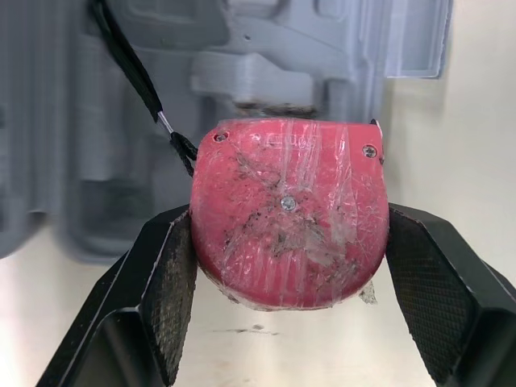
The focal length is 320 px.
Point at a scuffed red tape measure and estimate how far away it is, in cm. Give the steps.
Position in the image: (289, 205)
Edges: (191, 214), (388, 214)
Size in pixels = 388 - 191 = 197 px
Actual size ≈ 5.4 cm
Distance from the camera = focal length × actual size / size in pixels = 320 × 5.4 / 197 = 8.8 cm
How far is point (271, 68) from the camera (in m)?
0.122
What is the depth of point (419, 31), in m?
0.123
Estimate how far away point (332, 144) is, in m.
0.093
